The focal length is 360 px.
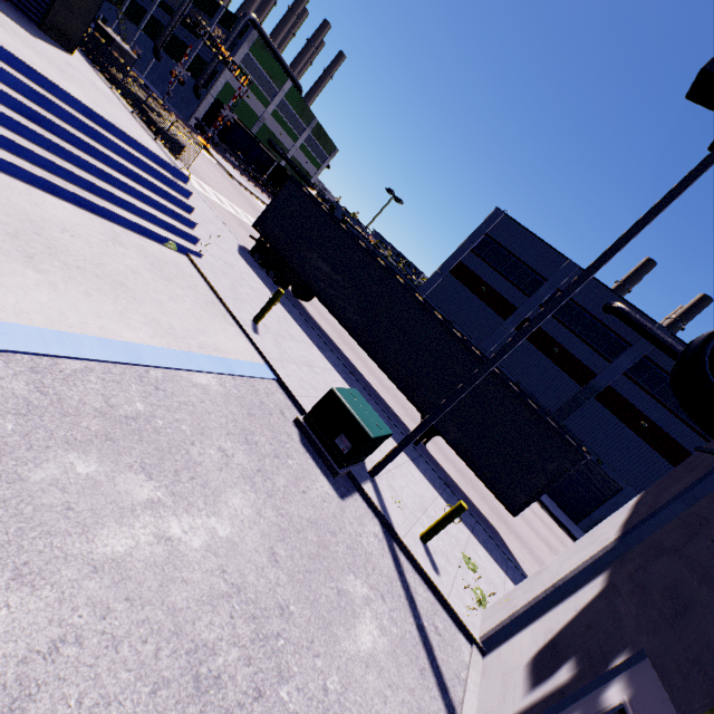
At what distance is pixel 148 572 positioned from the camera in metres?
3.38

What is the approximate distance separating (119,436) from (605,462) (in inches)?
1264

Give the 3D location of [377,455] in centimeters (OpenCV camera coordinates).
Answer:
(53, 254, 920)

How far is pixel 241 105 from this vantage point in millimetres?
52812

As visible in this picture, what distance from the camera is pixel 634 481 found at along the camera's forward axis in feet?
86.4

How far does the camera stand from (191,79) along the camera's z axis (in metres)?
51.2

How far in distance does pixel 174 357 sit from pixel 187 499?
2.78 meters

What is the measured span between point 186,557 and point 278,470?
7.54ft

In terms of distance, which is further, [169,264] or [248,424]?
[169,264]

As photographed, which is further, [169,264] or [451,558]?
[169,264]

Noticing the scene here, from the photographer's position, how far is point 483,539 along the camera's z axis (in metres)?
10.2

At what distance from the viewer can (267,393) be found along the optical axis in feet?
25.4

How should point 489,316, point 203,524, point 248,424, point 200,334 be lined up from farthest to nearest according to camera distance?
point 489,316 > point 200,334 > point 248,424 > point 203,524

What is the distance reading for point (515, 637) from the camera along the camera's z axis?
19.2 feet

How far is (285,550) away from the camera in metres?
4.79

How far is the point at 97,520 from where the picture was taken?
3395mm

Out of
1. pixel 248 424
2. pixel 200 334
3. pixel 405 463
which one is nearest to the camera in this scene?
pixel 248 424

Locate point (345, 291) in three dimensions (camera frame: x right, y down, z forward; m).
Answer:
(-0.45, -2.53, 13.82)

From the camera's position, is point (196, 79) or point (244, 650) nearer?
point (244, 650)

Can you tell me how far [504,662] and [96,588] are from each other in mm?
5823

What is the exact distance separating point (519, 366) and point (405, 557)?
88.7 ft

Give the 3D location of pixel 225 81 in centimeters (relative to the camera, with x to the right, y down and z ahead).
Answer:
(-1807, -3791, 4922)

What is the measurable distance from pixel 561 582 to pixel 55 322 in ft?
28.1
